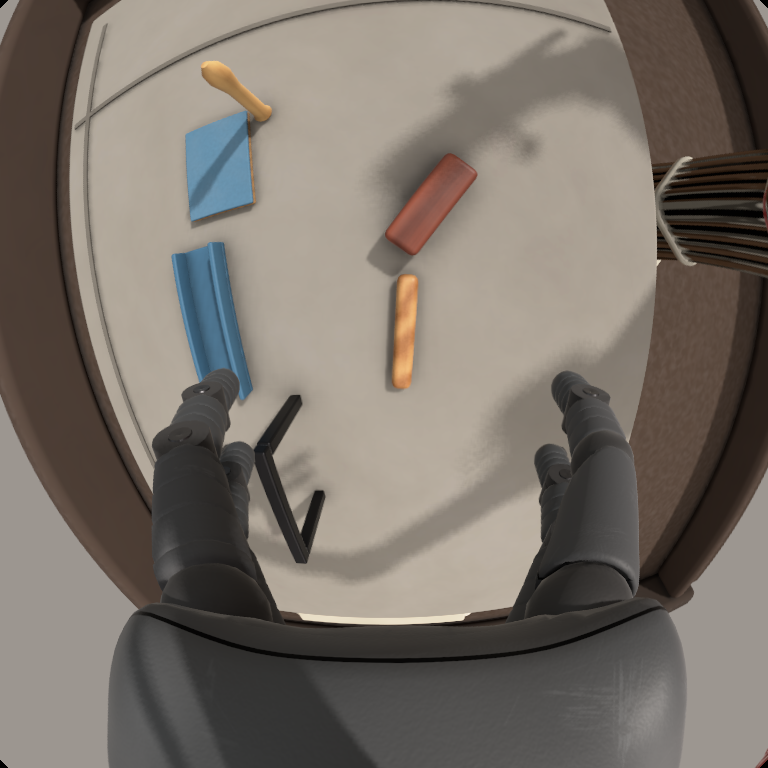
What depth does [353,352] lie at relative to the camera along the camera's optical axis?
0.428 meters

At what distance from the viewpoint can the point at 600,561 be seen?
0.125 ft

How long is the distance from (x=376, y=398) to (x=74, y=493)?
192.1cm

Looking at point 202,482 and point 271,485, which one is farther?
point 271,485

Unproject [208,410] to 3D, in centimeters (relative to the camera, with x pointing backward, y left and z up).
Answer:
(-9.1, 5.5, -0.8)

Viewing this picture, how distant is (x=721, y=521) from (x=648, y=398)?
143.3 centimetres

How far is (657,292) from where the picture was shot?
107.1 cm

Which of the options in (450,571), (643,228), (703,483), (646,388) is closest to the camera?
(643,228)

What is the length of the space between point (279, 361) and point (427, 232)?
0.856 feet

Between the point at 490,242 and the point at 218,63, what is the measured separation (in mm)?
369

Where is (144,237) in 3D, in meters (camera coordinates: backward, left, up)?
(-0.366, 0.368, 0.225)

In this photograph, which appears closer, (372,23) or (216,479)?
(216,479)

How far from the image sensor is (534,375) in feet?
1.402

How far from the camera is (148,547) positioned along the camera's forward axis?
1.624 metres

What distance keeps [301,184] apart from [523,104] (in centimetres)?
31.1

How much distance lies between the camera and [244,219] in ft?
1.183

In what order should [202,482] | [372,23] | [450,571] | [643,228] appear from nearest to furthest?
[202,482] < [372,23] < [643,228] < [450,571]

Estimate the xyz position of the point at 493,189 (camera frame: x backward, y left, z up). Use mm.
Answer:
(-334, -135, 240)

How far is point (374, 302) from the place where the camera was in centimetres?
40.0

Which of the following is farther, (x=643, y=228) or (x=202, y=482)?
(x=643, y=228)

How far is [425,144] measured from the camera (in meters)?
0.317

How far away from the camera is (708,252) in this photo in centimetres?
40.4

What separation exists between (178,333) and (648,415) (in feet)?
6.404
